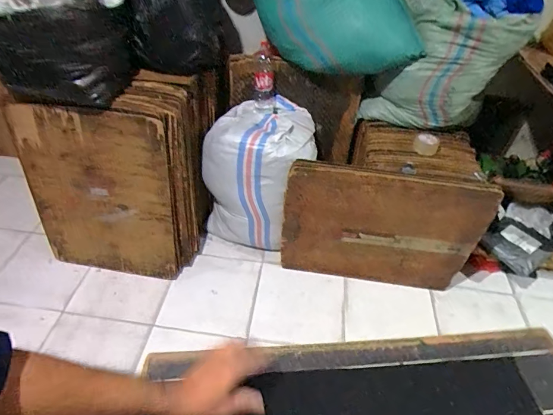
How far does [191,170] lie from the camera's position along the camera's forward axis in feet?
5.73

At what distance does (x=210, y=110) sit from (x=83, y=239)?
81.7 centimetres

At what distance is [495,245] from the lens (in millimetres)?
1713

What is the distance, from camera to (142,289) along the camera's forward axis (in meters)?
1.65

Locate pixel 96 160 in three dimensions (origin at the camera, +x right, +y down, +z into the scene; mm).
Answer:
(-705, -183, 1413)

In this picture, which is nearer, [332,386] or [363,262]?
[332,386]

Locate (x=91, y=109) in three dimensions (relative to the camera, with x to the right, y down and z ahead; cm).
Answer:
(-65.7, -34.8, 128.3)

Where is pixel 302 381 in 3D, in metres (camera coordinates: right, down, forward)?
(0.046, 0.306, 0.635)

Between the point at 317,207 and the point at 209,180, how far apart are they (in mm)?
492

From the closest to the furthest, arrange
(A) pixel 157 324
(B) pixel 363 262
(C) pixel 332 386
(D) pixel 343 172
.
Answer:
(C) pixel 332 386, (D) pixel 343 172, (A) pixel 157 324, (B) pixel 363 262

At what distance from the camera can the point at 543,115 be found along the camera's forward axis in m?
1.95

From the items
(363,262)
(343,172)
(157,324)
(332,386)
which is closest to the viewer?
(332,386)

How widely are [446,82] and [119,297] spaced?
1.69 meters

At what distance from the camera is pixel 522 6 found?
1336 mm

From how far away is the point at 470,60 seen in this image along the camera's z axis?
55.20 inches

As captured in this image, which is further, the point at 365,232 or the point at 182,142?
the point at 365,232

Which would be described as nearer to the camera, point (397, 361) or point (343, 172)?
point (397, 361)

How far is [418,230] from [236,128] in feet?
2.85

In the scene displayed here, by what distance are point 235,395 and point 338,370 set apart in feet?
0.71

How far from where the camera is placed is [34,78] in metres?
1.24

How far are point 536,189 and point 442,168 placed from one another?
2.196 feet

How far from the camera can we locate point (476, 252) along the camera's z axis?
176.9 centimetres

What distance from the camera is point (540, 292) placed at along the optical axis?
175.4 centimetres
